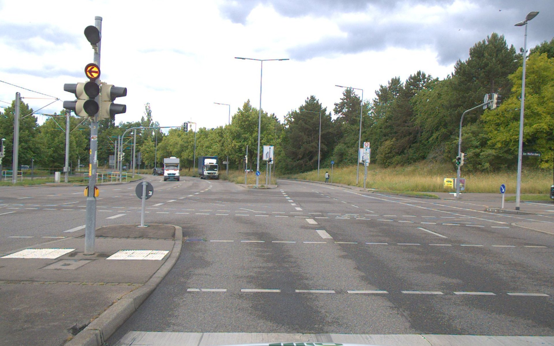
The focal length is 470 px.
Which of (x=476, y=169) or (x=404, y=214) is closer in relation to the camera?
(x=404, y=214)

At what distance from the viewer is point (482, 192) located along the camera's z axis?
3750 cm

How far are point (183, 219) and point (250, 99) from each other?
5045cm

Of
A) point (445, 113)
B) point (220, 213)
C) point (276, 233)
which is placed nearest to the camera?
point (276, 233)

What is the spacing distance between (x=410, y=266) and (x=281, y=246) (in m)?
2.79

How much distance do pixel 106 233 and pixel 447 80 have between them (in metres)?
64.0

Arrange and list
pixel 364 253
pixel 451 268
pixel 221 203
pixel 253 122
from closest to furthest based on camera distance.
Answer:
1. pixel 451 268
2. pixel 364 253
3. pixel 221 203
4. pixel 253 122

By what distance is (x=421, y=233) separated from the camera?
12.1 metres

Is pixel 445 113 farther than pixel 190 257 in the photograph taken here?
Yes

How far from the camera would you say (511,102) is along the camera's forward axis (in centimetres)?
4824

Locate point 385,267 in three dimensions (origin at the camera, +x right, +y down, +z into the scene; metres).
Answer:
(1.69, 1.51, 7.58)

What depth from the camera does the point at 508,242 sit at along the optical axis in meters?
10.7

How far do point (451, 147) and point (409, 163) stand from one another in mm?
10042

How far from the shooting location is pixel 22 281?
606 centimetres

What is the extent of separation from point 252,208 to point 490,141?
121 ft

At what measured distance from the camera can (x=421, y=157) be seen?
6894 centimetres

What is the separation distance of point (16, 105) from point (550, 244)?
7353cm

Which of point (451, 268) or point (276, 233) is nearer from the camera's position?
point (451, 268)

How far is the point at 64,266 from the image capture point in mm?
7115

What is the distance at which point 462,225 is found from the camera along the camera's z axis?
551 inches

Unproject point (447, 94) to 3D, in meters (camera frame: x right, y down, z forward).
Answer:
(22.86, -9.93, 64.19)

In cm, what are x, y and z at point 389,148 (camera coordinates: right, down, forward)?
(1655, -321, 7172)

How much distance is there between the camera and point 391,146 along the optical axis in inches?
2797
